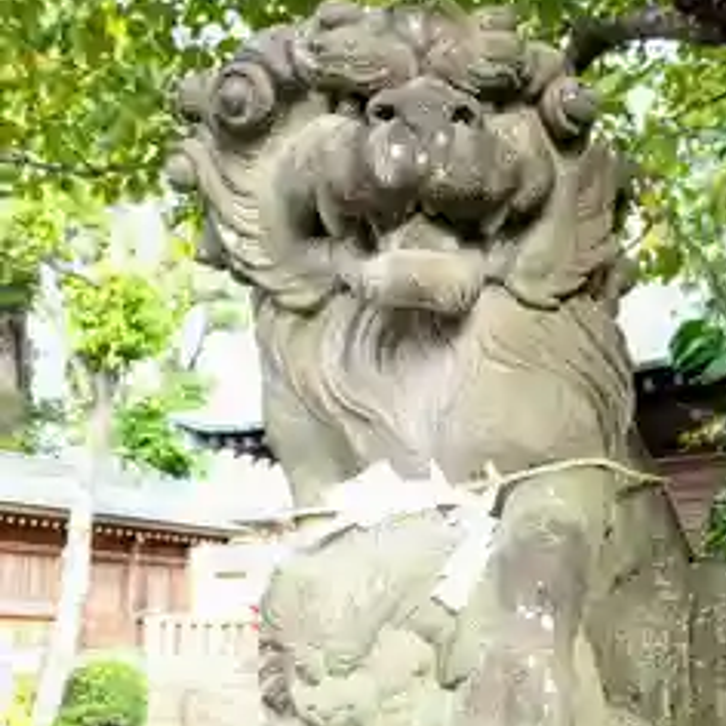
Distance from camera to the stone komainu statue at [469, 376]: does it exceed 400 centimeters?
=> No
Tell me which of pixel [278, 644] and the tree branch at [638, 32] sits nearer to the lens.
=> Pixel [278, 644]
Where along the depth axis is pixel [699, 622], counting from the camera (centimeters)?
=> Approx. 195.1 centimeters
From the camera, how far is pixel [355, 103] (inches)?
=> Approx. 70.7 inches
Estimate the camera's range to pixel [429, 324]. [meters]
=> Approx. 1.806 meters
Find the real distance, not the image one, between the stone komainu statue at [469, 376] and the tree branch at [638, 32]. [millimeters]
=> Approx. 1828 millimeters
